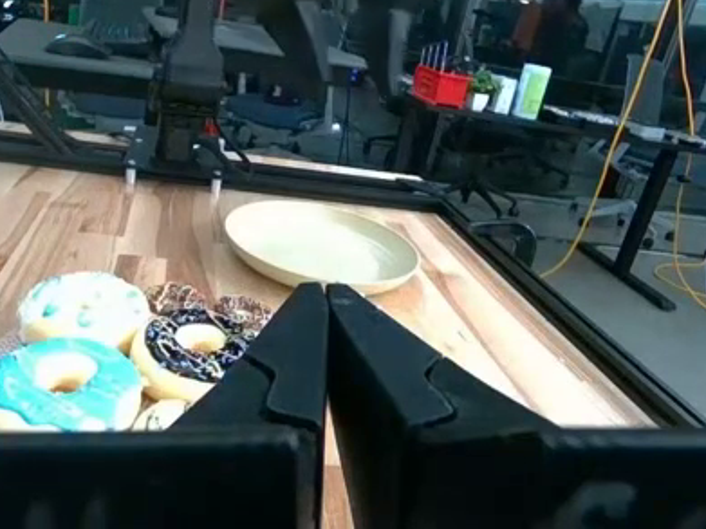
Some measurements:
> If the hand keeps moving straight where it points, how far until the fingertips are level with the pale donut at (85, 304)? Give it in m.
0.237 metres.
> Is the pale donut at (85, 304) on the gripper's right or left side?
Left.
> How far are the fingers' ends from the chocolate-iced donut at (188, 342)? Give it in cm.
27.3 centimetres.
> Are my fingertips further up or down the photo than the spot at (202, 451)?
Up.
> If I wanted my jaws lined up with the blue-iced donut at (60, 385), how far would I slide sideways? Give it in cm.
Left 12.6 centimetres.
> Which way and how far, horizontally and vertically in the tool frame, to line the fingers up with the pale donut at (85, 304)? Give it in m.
Left 0.132 metres and down 0.138 metres.
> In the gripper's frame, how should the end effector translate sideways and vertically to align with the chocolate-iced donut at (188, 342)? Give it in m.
Left 0.063 metres and down 0.153 metres.
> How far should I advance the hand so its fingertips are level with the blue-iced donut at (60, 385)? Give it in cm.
16.6 centimetres.
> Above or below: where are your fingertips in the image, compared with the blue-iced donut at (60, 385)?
Above.
